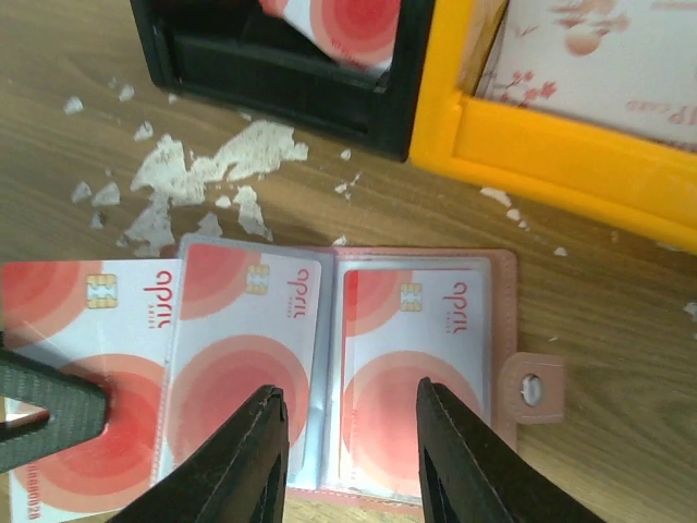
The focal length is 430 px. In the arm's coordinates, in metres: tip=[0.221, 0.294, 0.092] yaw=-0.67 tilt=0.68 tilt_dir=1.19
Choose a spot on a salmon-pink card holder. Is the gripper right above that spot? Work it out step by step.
Salmon-pink card holder: pixel (390, 318)
Spot straight below the gripper: (394, 381)
Gap right in the picture ≈ -0.001 m
Gap up in the picture ≈ 0.024 m
Picture right, in the arm's axes = (cos(yaw), sin(yaw)) = (cos(-0.67), sin(-0.67)) = (0.784, -0.621)
Picture up, in the arm's axes = (-sin(yaw), cos(yaw)) = (0.621, 0.784)
Move = gap right × picture right + gap up × picture up = -0.001 × (0.784, -0.621) + 0.024 × (0.621, 0.784) = (0.014, 0.019) m
New position = tip + move = (0.221, 0.294) + (0.014, 0.019) = (0.235, 0.313) m
Distance to move = √(0.014² + 0.019²) = 0.024 m
Lined up (within 0.02 m)? 0.024 ≥ 0.02, so no
